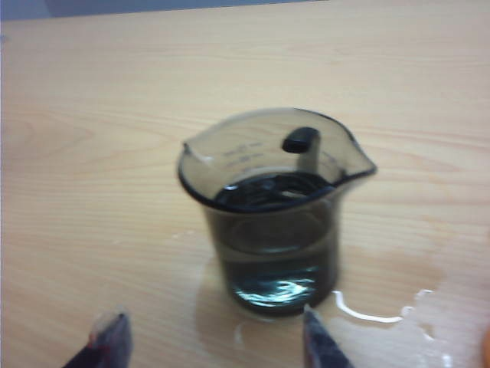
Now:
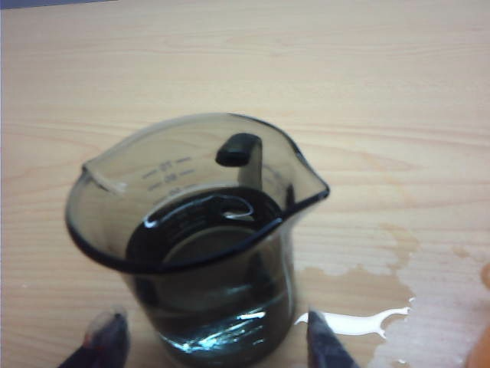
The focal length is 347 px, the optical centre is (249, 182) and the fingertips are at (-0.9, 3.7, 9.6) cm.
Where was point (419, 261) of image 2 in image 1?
[454, 248]
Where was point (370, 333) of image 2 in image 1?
[402, 302]
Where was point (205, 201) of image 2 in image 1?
[269, 179]
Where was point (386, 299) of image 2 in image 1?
[419, 276]
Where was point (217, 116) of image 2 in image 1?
[285, 111]
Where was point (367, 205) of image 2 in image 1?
[411, 199]
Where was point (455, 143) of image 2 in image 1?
out of view
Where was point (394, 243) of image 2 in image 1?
[432, 232]
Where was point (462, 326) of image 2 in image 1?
[486, 303]
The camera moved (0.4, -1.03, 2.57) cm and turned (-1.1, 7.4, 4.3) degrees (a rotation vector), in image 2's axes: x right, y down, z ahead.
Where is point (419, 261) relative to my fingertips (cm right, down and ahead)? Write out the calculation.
Same point in image 1: (454, 248)
Lens distortion: small
Without the rotation = (454, 248) rotated by (1.1, -7.4, -4.3) degrees = (401, 224)
Shift in y = 224 - 261 = -37 px
Pixels from centre = 224 - 182 = 42 px
Depth = (focal length * move down - pixels from centre * move ahead) / shift = (347 * (-1.03) - 42 * 2.57) / (-37) = (-357.41 - 107.94) / (-37) = -465.35 / (-37) = 12.6 cm
Right of the camera = (x - centre x) * depth / focal length = (419 - 249) * 12.6 / 347 = 6.2 cm
Down from the camera = (y - centre y) * depth / focal length = (261 - 182) * 12.6 / 347 = 2.9 cm
Offset = (right, down, depth) - fingertips = (6.2, 2.9, 12.6) - (-0.9, 3.7, 9.6) = (7.1, -0.8, 3.0) cm
Between the fingers? no
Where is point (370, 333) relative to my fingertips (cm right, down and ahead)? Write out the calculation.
Same point in image 1: (402, 302)
Lens distortion: small
Without the rotation = (402, 302) rotated by (1.1, -7.4, -4.3) degrees = (358, 280)
Shift in y = 280 - 333 = -53 px
Pixels from centre = 280 - 182 = 98 px
Depth = (focal length * move down - pixels from centre * move ahead) / shift = (347 * (-1.03) - 98 * 2.57) / (-53) = (-357.41 - 251.86) / (-53) = -609.27 / (-53) = 11.5 cm
Right of the camera = (x - centre x) * depth / focal length = (370 - 249) * 11.5 / 347 = 4.0 cm
Down from the camera = (y - centre y) * depth / focal length = (333 - 182) * 11.5 / 347 = 5.0 cm
Offset = (right, down, depth) - fingertips = (4.0, 5.0, 11.5) - (-0.9, 3.7, 9.6) = (4.9, 1.3, 1.9) cm
Between the fingers? no
